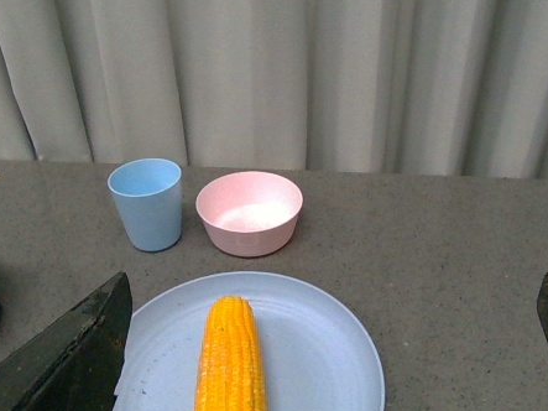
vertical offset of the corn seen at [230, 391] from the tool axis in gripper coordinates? down by 9.1 inches
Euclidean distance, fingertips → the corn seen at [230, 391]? 10.8 inches
